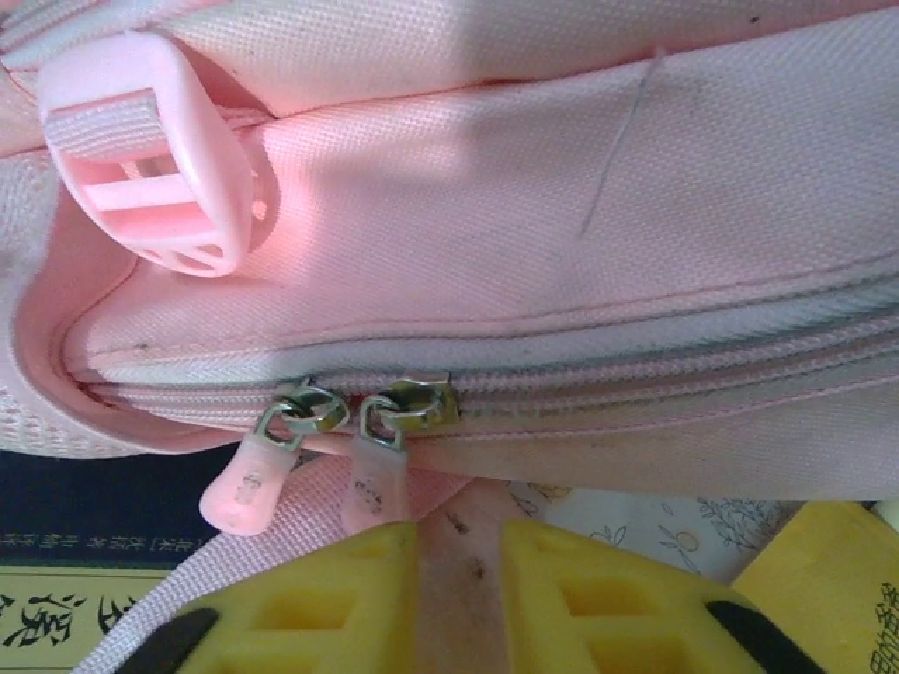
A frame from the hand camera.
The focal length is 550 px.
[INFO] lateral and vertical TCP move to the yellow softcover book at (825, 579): right: 132 mm, down: 89 mm
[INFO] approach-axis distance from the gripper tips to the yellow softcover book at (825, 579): 68 mm
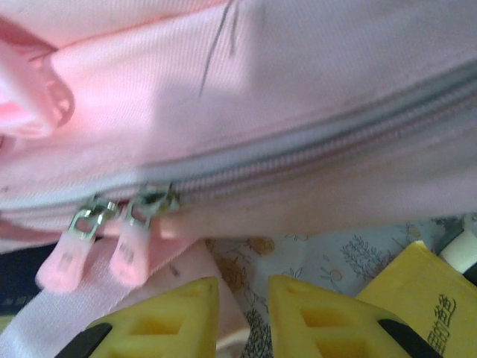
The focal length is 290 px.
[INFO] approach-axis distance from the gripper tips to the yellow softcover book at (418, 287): 74 mm
